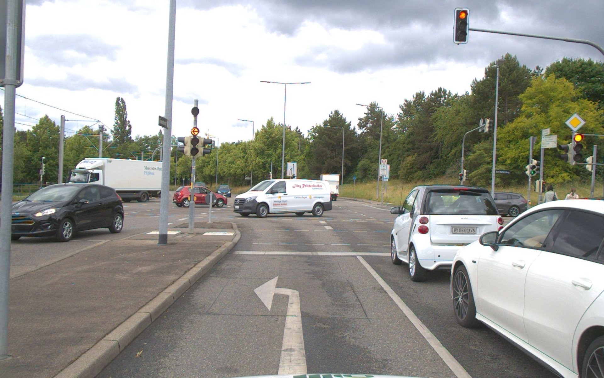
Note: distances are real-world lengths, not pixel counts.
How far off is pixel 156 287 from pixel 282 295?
1707 millimetres

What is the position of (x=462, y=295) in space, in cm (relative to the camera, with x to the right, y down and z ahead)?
(175, 117, 572)

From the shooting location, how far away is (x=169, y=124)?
37.9 ft

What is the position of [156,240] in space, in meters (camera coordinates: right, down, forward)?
(-3.90, 1.36, 13.19)

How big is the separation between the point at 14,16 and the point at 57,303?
3224 millimetres

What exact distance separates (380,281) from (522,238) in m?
3.70

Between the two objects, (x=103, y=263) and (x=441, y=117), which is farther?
(x=441, y=117)

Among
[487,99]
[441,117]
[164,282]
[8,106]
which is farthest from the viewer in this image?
[441,117]

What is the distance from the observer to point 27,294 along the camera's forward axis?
6.31 m

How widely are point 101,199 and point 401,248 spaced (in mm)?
9481

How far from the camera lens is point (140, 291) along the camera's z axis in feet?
21.2

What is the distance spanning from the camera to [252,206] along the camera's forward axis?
24945 mm

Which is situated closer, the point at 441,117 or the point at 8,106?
the point at 8,106

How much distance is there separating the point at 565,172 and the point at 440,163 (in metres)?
25.1

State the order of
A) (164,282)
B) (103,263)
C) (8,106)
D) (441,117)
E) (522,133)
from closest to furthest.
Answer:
(8,106) → (164,282) → (103,263) → (522,133) → (441,117)

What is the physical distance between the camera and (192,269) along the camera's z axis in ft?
27.4

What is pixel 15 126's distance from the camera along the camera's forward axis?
157 inches

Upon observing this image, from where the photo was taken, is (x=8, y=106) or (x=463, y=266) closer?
(x=8, y=106)

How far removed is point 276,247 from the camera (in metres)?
12.7

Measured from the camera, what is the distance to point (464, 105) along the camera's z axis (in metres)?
65.4

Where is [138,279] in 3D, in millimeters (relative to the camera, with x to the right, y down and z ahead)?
(-2416, 1279, 7304)

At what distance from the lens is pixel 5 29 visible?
155 inches

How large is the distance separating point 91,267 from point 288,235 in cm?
810
